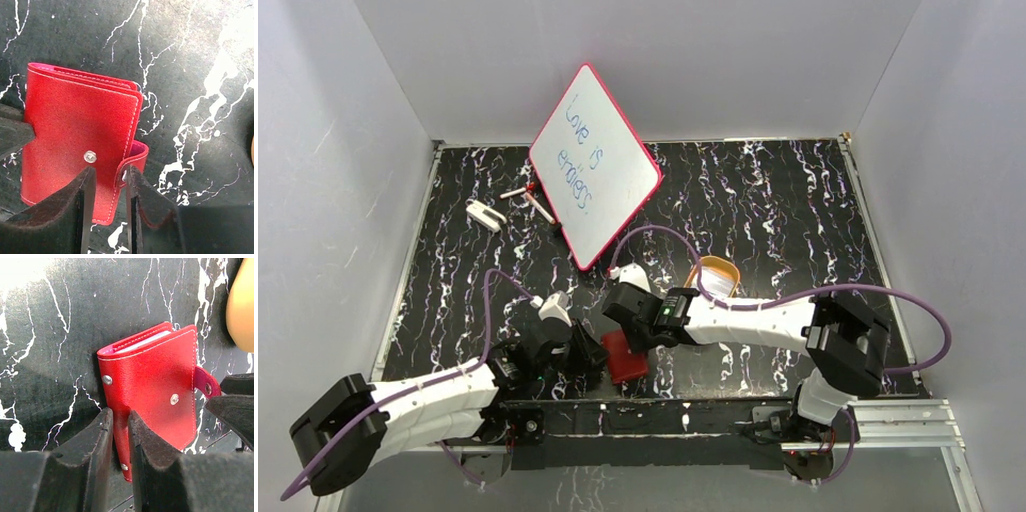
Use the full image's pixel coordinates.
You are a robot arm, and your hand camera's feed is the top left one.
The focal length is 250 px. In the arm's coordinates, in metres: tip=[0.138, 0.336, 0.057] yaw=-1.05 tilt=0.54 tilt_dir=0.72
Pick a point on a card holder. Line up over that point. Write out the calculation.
Card holder: at (76, 139)
Spot straight below the gripper: (114, 156)
Gap right in the picture ~ -0.026 m
Gap up in the picture ~ 0.010 m
Picture right, in the arm's axes = (cos(yaw), sin(yaw)) = (cos(-1.05), sin(-1.05)) = (0.498, -0.867)
Picture up, in the arm's axes = (-sin(yaw), cos(yaw)) = (0.867, 0.498)
Move = gap right * picture right + gap up * picture up = -0.026 * (0.498, -0.867) + 0.010 * (0.867, 0.498) = (-0.004, 0.028) m
Target = tip + move = (0.138, 0.336) + (-0.004, 0.028) = (0.134, 0.364) m
Distance to move = sqrt((-0.004)**2 + 0.028**2) = 0.028 m
Lined up before moving (within 0.02 m)? 0.028 >= 0.02, so no
